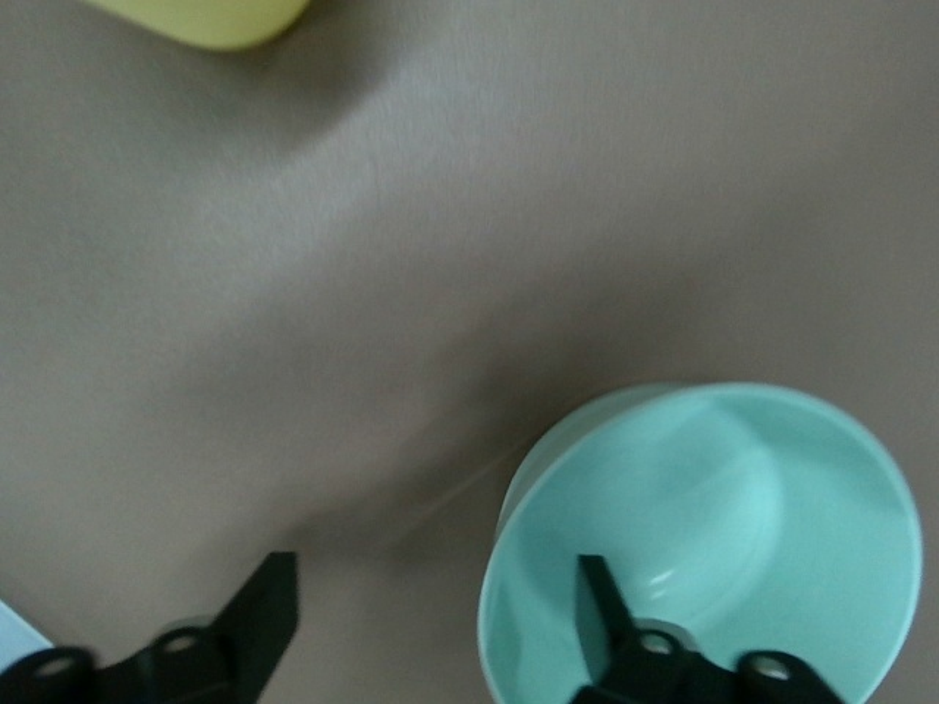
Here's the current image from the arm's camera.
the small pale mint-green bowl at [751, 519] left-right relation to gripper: right
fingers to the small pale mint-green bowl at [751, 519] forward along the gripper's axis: 2.9 centimeters
